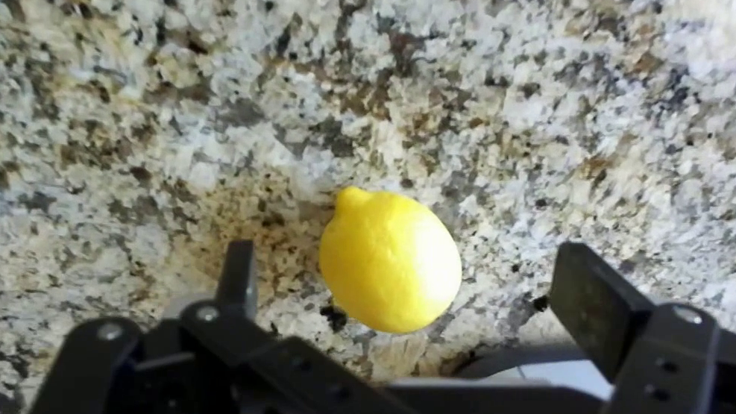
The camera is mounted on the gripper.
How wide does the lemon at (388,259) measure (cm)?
The lemon at (388,259): about 6.1 cm.

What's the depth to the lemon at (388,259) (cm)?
The depth is 21.7 cm.

